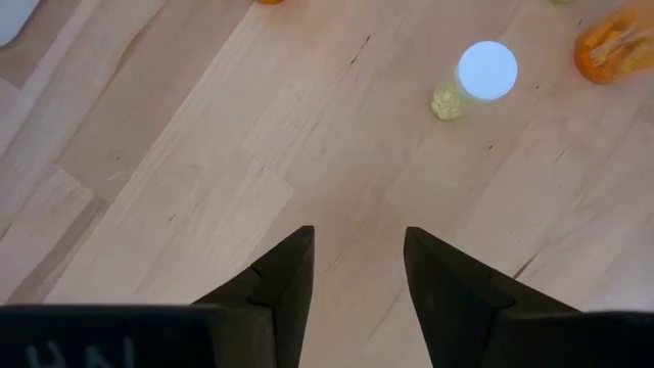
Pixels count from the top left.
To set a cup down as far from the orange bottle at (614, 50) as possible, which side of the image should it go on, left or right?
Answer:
left
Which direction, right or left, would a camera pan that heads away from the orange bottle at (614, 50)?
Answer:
left
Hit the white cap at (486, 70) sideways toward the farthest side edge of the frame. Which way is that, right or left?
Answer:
left
